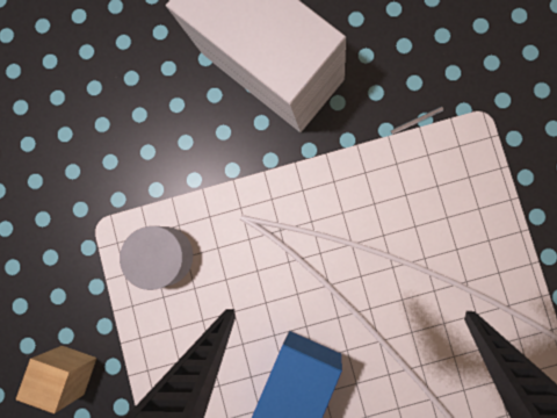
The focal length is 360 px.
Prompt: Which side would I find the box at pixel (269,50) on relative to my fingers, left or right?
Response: left

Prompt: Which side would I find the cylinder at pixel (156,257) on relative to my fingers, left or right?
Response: left

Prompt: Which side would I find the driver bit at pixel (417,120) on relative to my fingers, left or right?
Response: right

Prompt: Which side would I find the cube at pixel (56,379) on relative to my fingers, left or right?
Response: left

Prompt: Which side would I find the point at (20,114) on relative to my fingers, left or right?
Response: left

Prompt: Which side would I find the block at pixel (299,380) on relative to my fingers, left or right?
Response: left

